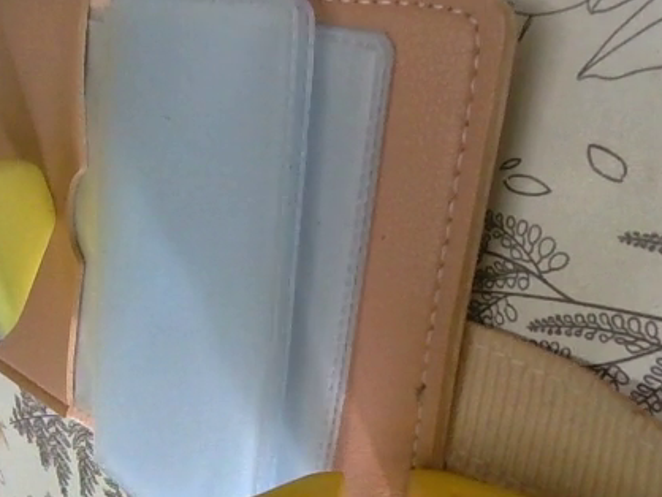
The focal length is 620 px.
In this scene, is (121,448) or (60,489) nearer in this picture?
(121,448)

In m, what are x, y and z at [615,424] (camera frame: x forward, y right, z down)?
(0.071, 0.034, 0.021)

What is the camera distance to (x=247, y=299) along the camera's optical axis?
0.324ft

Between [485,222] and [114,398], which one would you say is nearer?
[485,222]

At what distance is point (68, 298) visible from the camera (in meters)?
0.149

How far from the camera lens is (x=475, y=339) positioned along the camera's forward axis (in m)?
0.082

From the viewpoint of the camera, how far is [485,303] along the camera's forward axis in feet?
0.270

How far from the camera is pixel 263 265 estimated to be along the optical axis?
96mm

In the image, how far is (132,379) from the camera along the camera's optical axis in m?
0.123

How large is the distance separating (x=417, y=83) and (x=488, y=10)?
0.012 metres

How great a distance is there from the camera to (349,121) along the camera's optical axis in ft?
0.278

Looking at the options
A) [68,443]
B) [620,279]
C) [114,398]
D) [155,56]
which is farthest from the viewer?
[68,443]

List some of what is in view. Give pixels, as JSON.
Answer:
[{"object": "beige ribbed band", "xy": [575, 426]}]

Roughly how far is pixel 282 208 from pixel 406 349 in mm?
27

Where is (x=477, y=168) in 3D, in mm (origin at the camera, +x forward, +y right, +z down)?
(76, 18, -10)

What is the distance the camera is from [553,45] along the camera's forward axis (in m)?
0.073

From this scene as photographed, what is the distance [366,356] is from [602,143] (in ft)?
0.139

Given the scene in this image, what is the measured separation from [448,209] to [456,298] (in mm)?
12
